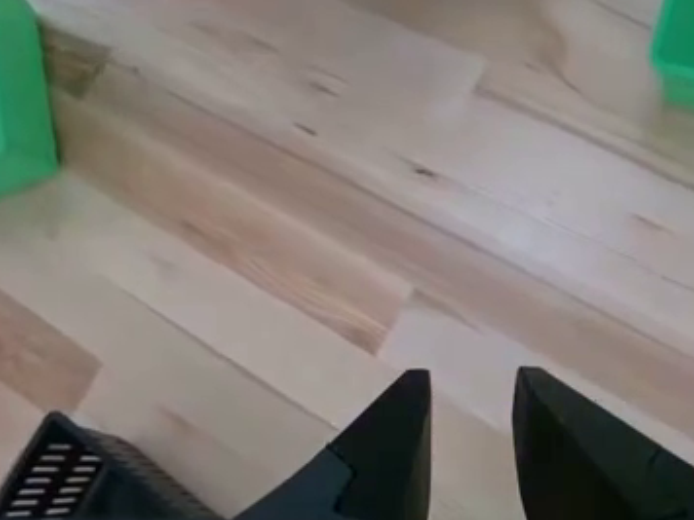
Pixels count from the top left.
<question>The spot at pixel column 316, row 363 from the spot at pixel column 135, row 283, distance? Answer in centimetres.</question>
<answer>about 12.9 centimeters</answer>
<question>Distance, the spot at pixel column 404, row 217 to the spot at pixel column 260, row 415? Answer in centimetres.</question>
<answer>about 13.8 centimeters</answer>
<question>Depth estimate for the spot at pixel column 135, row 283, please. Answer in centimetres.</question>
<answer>about 40.3 centimeters</answer>
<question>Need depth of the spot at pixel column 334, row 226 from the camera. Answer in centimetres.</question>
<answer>about 36.8 centimeters</answer>
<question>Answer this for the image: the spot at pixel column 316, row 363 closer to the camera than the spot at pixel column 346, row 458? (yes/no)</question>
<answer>no</answer>
